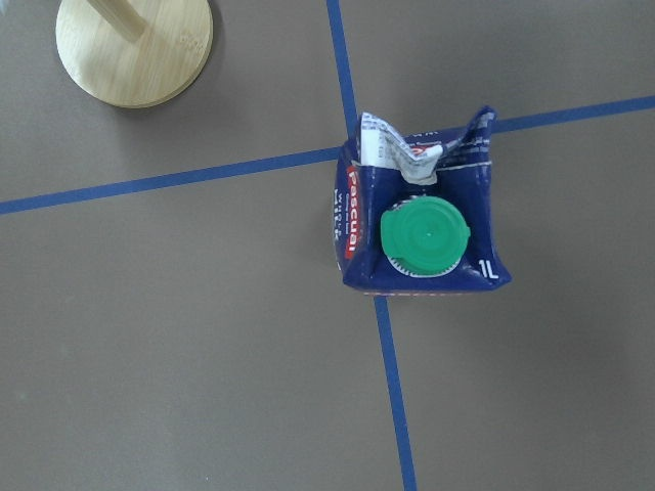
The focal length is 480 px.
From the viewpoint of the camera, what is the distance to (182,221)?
0.384 metres

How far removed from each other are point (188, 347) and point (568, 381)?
300 millimetres

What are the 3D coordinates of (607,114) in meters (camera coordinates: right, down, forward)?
(0.220, -0.106, 0.374)

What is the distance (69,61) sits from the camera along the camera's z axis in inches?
14.94

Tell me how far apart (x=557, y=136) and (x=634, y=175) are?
6.7cm

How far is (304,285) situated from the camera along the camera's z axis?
14.95 inches

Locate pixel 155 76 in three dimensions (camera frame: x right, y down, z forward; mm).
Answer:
(-137, -136, 376)

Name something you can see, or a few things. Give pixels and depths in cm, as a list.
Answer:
- milk (420, 219): 18.6 cm

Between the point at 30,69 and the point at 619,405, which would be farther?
the point at 30,69

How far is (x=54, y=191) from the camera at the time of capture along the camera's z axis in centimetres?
38.9

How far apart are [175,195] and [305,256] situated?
11.6 centimetres

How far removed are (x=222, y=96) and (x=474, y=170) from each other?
26.2 centimetres

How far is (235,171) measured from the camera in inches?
15.11

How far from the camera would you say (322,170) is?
1.251 feet

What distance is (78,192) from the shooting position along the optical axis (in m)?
0.388

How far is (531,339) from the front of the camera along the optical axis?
1.221 ft
